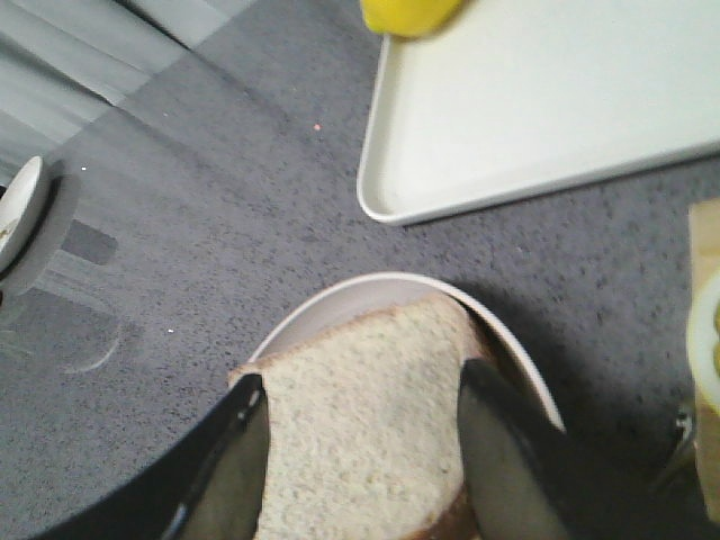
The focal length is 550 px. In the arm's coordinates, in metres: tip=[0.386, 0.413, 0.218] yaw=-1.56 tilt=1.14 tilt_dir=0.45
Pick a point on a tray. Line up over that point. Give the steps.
Tray: at (536, 96)
Where the gripper would land: (580, 485)
Error right in the image ≈ 0.020 m (measured in the arm's xy plane; from this camera angle, the point appears left of the landing spot)
Error up in the image ≈ 0.165 m
Image right, in the arm's axes = (cos(yaw), sin(yaw)) = (cos(-1.56), sin(-1.56)) = (0.011, -1.000)
Image up, in the arm's axes = (-sin(yaw), cos(yaw)) = (1.000, 0.011)
Move = error right × image right + error up × image up = 0.020 × (0.011, -1.000) + 0.165 × (1.000, 0.011) = (0.165, -0.018) m
Target = tip + move = (0.386, 0.413) + (0.165, -0.018) = (0.551, 0.395) m
Distance to move = √(0.165² + (-0.018)²) = 0.166 m
Lined up already (within 0.02 m)? 0.166 ≥ 0.02, so no
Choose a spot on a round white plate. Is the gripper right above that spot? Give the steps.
Round white plate: at (358, 295)
Where the gripper would land: (580, 485)
Error right in the image ≈ -0.074 m
Error up in the image ≈ 0.089 m
Image right, in the arm's axes = (cos(yaw), sin(yaw)) = (cos(-1.56), sin(-1.56)) = (0.011, -1.000)
Image up, in the arm's axes = (-sin(yaw), cos(yaw)) = (1.000, 0.011)
Move = error right × image right + error up × image up = -0.074 × (0.011, -1.000) + 0.089 × (1.000, 0.011) = (0.088, 0.075) m
Target = tip + move = (0.386, 0.413) + (0.088, 0.075) = (0.474, 0.488) m
Distance to move = √(0.088² + 0.075²) = 0.116 m
Lined up (within 0.02 m)? 0.116 ≥ 0.02, so no
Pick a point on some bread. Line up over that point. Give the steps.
Bread: at (366, 467)
Where the gripper would land: (580, 485)
Error right in the image ≈ -0.053 m
Error up in the image ≈ 0.007 m
Image right, in the arm's axes = (cos(yaw), sin(yaw)) = (cos(-1.56), sin(-1.56)) = (0.011, -1.000)
Image up, in the arm's axes = (-sin(yaw), cos(yaw)) = (1.000, 0.011)
Move = error right × image right + error up × image up = -0.053 × (0.011, -1.000) + 0.007 × (1.000, 0.011) = (0.006, 0.053) m
Target = tip + move = (0.386, 0.413) + (0.006, 0.053) = (0.392, 0.466) m
Distance to move = √(0.006² + 0.053²) = 0.053 m
Lined up already (within 0.02 m)? 0.053 ≥ 0.02, so no
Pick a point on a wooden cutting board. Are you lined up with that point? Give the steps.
Wooden cutting board: at (705, 213)
Where the gripper would land: (580, 485)
Error right in the image ≈ 0.062 m
Error up in the image ≈ 0.066 m
Image right, in the arm's axes = (cos(yaw), sin(yaw)) = (cos(-1.56), sin(-1.56)) = (0.011, -1.000)
Image up, in the arm's axes = (-sin(yaw), cos(yaw)) = (1.000, 0.011)
Move = error right × image right + error up × image up = 0.062 × (0.011, -1.000) + 0.066 × (1.000, 0.011) = (0.067, -0.061) m
Target = tip + move = (0.386, 0.413) + (0.067, -0.061) = (0.453, 0.352) m
Distance to move = √(0.067² + (-0.061)²) = 0.091 m
Lined up (within 0.02 m)? 0.091 ≥ 0.02, so no
